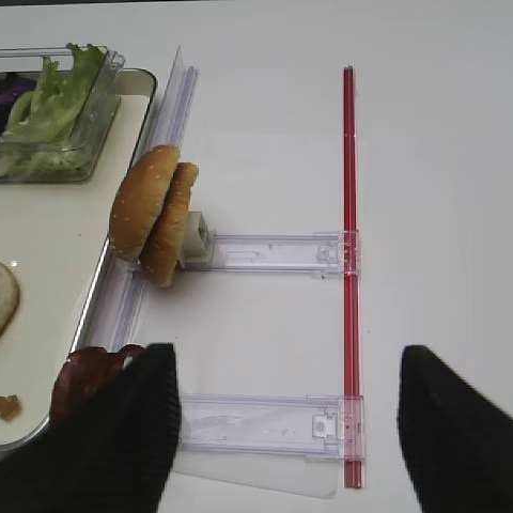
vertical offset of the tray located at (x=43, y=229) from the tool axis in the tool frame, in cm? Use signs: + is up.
-7.7
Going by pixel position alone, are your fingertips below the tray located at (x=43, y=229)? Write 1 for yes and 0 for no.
1
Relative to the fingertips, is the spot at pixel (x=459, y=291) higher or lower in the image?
higher
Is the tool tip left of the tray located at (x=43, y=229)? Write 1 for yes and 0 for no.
0
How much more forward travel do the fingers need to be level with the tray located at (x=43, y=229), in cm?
30.9
